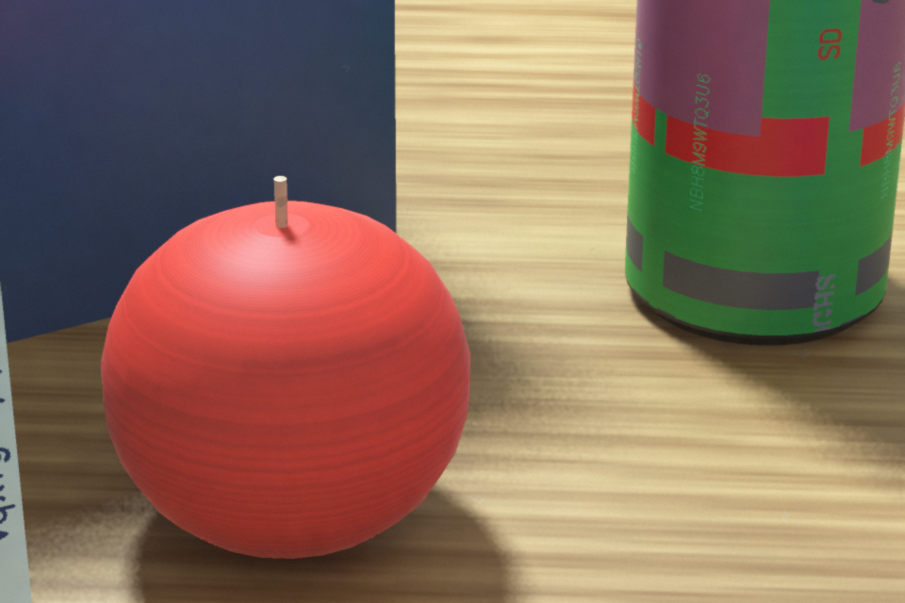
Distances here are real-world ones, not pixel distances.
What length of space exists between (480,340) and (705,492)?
3.30 inches

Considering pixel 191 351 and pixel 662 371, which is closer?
pixel 191 351

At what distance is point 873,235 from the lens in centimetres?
54.8

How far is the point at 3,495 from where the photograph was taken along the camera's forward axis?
15.28 inches

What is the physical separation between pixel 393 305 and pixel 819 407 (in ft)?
0.430

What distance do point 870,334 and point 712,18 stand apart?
0.095m

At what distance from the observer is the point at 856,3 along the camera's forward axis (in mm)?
513

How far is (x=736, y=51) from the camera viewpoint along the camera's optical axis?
1.698 feet

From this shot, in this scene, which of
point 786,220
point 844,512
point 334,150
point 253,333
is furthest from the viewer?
point 334,150

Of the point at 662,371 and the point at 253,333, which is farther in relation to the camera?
the point at 662,371

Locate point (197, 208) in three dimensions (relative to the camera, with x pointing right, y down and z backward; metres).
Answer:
(-0.063, -0.023, -0.566)

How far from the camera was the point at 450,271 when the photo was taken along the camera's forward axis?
0.589m

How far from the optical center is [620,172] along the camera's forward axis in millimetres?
644

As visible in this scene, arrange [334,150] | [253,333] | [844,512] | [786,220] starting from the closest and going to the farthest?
1. [253,333]
2. [844,512]
3. [786,220]
4. [334,150]

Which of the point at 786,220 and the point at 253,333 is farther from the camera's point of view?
the point at 786,220

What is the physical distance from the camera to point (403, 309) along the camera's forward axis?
1.459 feet

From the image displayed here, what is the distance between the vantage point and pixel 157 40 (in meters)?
0.541

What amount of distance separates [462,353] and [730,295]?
0.109 metres

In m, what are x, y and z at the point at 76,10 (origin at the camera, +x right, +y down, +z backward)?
(-0.087, -0.067, -0.527)

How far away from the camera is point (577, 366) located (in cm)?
54.5

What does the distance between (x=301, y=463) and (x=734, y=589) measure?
9.5 cm

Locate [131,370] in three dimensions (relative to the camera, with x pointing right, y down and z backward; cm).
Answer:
(-6.3, 1.4, -44.4)

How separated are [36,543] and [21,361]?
80mm
